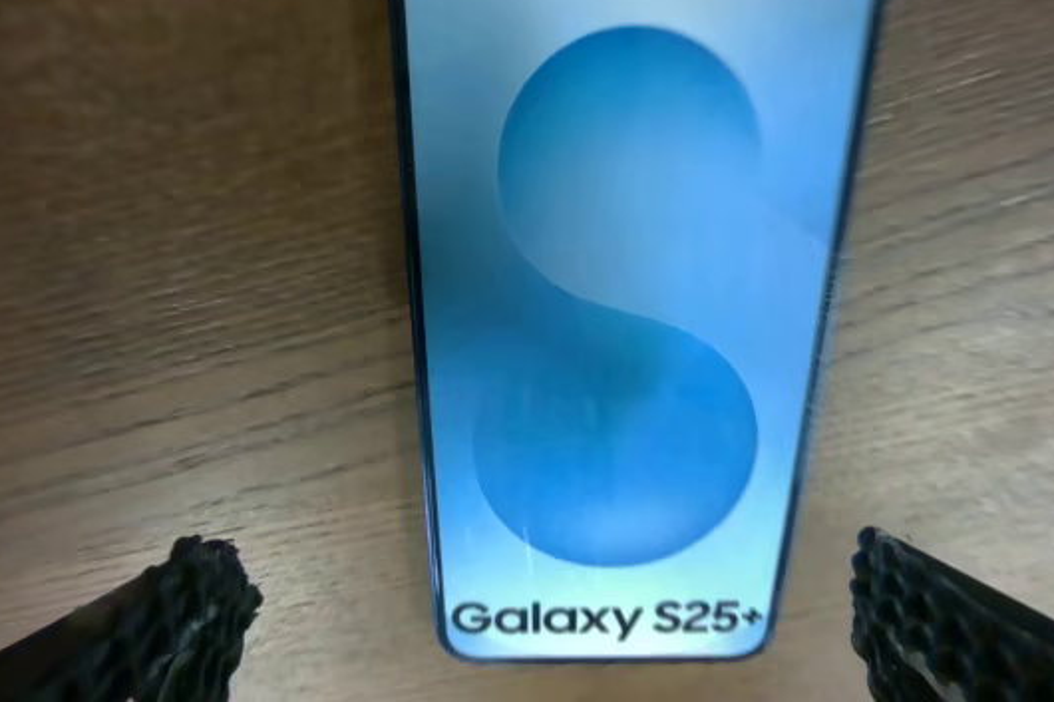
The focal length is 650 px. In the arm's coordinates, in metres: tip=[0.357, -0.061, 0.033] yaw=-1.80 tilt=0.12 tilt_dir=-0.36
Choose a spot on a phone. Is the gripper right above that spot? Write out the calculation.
Phone: pixel (631, 114)
Where the gripper would land: (548, 473)
Gap right in the picture ≈ 0.013 m
Gap up in the picture ≈ 0.064 m
Picture right, in the arm's axes = (cos(yaw), sin(yaw)) = (cos(-1.80), sin(-1.80)) = (-0.227, -0.974)
Picture up, in the arm's axes = (-sin(yaw), cos(yaw)) = (0.974, -0.227)
Move = gap right · picture right + gap up · picture up = 0.013 · (-0.227, -0.974) + 0.064 · (0.974, -0.227) = (0.059, -0.027) m
New position = tip + move = (0.357, -0.061) + (0.059, -0.027) = (0.416, -0.088) m
Length of the move = √(0.059² + (-0.027)²) = 0.065 m
Lined up (within 0.02 m)? 0.065 ≥ 0.02, so no
